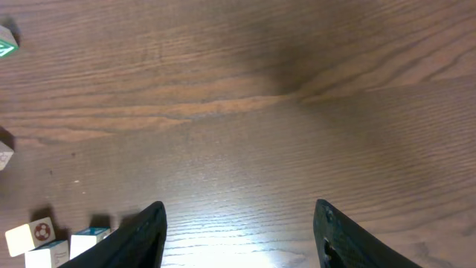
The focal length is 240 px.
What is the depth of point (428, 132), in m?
0.28
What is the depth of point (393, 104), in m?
0.29
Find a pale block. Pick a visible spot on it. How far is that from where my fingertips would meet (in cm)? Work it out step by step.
Where the fingertips would meet: pixel (235, 221), depth ~ 9.5 cm
Pale block: pixel (32, 234), depth ~ 27.8 cm
Ahead = object depth - fingertip depth = 27.8 - 9.5 = 18.3 cm
Right of the fingertips ~ -23.7 cm
Down from the fingertips ~ 8.4 cm
Total distance = sqrt(ahead**2 + right**2 + down**2) = sqrt(18.3**2 + (-23.7)**2 + 8.4**2) = 31.1 cm
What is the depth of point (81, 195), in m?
0.31
